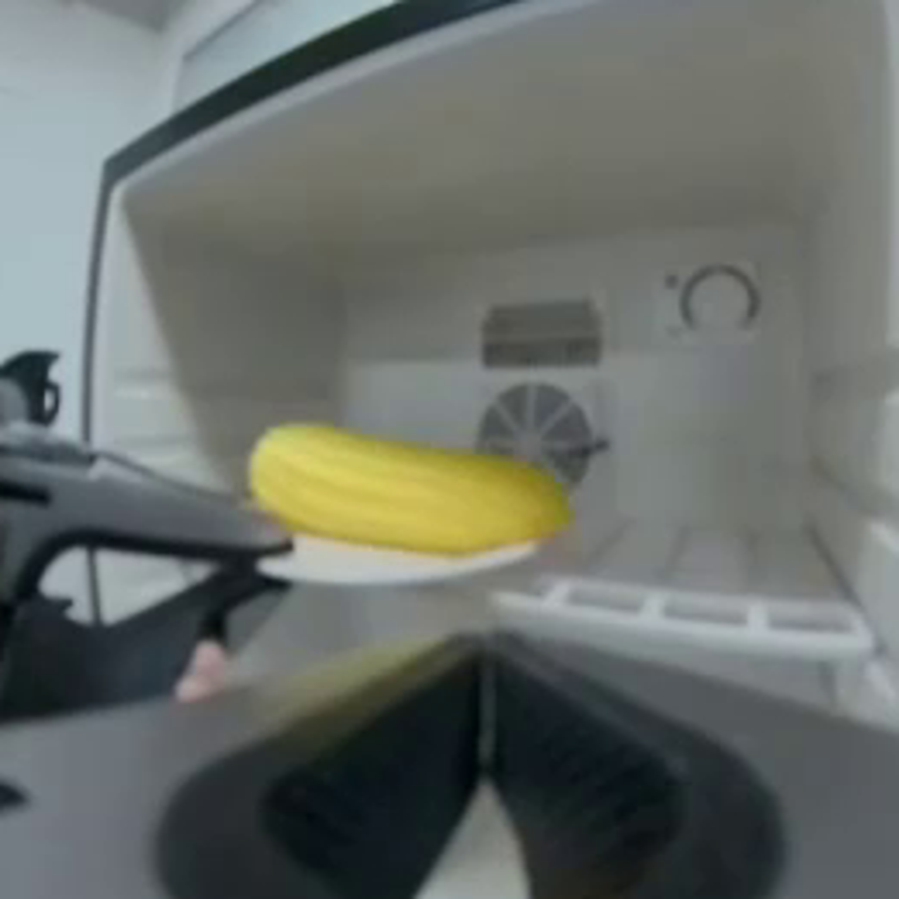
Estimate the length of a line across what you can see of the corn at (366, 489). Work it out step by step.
Actual size: about 14.7 cm
Opposite edges: (250, 470), (569, 523)
Size in pixels = sqrt((569 - 250)^2 + (523 - 470)^2) = 323 px
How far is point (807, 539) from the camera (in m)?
0.240
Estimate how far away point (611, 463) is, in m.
0.321
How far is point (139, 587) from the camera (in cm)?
26.1
